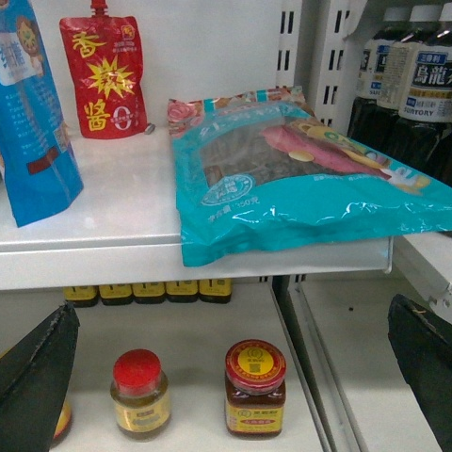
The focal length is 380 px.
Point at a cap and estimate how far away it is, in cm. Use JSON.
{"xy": [137, 369], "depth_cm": 42.9}
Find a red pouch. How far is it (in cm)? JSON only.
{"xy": [104, 47], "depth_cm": 47.8}
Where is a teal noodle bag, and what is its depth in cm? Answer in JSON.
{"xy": [270, 181], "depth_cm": 28.0}
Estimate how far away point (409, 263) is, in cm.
37.3
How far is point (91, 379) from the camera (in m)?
0.543
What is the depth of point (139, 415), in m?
0.435
